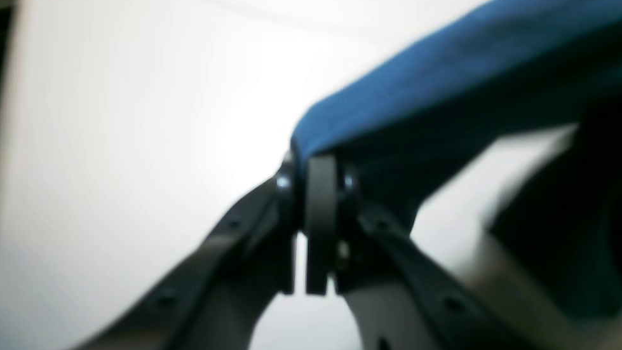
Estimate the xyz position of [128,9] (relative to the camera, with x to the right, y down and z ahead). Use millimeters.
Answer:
(-242, -219, 468)

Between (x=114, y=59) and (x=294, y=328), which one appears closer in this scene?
(x=294, y=328)

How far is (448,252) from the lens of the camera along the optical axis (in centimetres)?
28.7

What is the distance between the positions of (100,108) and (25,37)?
0.666 feet

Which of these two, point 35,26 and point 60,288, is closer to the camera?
point 60,288

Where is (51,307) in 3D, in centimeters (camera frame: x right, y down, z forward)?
(-23.8, 12.2, 30.6)

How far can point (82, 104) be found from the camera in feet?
1.33

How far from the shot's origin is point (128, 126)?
1.257ft

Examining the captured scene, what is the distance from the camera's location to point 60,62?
0.44m

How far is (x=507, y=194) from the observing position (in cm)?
29.5

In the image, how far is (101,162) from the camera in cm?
36.6

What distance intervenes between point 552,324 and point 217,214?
0.29 meters

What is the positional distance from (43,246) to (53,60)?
253 millimetres

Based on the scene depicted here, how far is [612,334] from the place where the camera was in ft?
0.80

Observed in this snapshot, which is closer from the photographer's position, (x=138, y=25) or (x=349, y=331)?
(x=349, y=331)

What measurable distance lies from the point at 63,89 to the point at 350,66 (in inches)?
13.58

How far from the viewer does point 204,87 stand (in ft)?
1.30

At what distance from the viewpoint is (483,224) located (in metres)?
0.29

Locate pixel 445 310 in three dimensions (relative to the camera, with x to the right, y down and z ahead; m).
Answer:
(0.024, 0.024, 0.060)

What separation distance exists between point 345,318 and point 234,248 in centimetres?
23.3

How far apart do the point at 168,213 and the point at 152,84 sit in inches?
6.60
